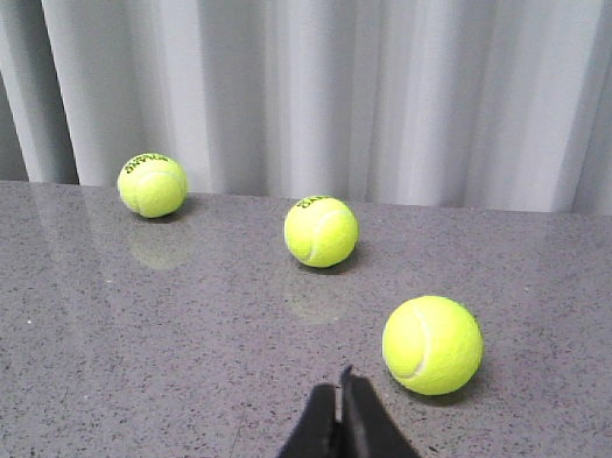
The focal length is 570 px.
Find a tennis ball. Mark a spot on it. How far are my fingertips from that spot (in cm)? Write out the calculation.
Where the fingertips would meet: at (346, 423), depth ≈ 11.7 cm
Tennis ball: at (433, 340), depth ≈ 36.7 cm
Forward = object depth - fingertip depth = 36.7 - 11.7 = 25.0 cm
Right of the fingertips ≈ 6.1 cm
Down from the fingertips ≈ 1.6 cm
Distance = √(forward² + right² + down²) = √(25.0² + 6.1² + 1.6²) = 25.8 cm
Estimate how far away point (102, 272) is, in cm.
52.3
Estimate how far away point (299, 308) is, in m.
0.483
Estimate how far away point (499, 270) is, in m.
0.546
